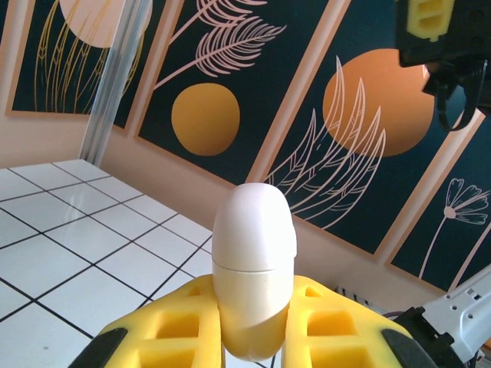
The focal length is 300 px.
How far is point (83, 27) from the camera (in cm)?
62.5
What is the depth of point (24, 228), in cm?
46.2
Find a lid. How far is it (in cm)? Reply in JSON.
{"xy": [255, 237], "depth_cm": 7.0}
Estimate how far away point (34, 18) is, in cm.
52.6
